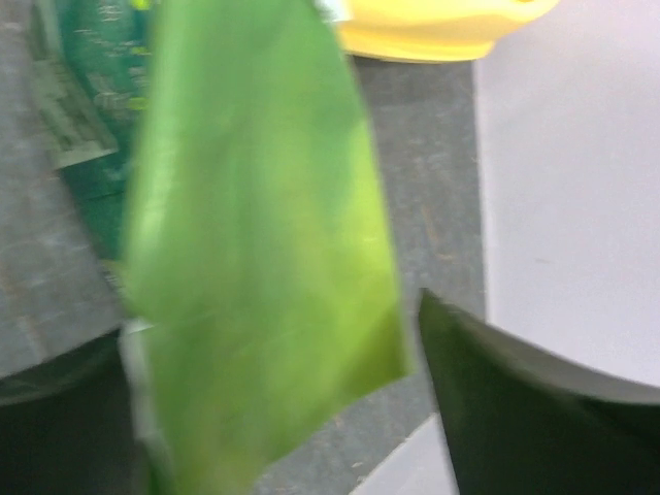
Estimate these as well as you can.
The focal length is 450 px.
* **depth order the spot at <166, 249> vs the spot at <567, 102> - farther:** The spot at <567, 102>
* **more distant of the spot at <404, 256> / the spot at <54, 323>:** The spot at <404, 256>
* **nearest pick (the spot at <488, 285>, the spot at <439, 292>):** The spot at <439, 292>
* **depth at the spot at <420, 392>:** 596 millimeters
